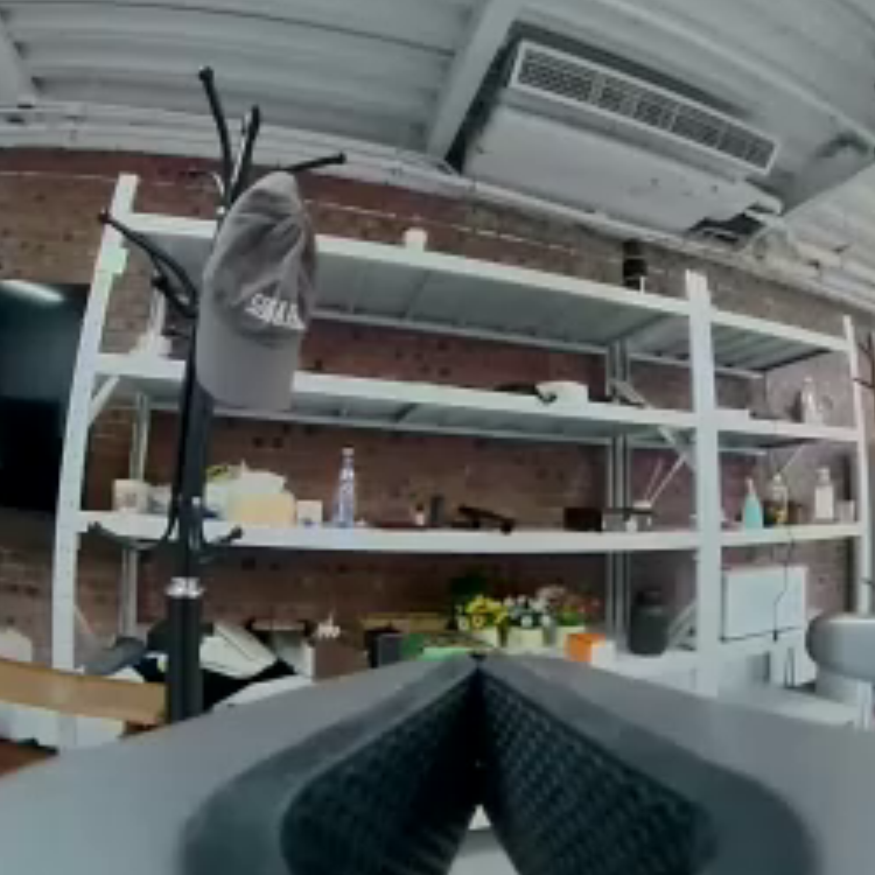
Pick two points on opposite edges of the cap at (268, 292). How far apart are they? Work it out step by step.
Actual size ~ 12.7 cm
Opposite edges: (201, 292), (313, 292)
Apparent size = 313 - 201 = 112 px
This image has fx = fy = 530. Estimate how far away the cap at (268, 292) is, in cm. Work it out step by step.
Distance from the camera = focal length * actual size / apparent size = 530 * 12.7 / 112 = 60.1 cm
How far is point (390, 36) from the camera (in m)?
1.886
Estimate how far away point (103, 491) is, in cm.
173.9
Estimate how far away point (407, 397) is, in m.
1.517
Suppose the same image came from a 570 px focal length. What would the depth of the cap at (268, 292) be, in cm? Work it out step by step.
Distance from the camera = focal length * actual size / apparent size = 570 * 12.7 / 112 = 64.6 cm
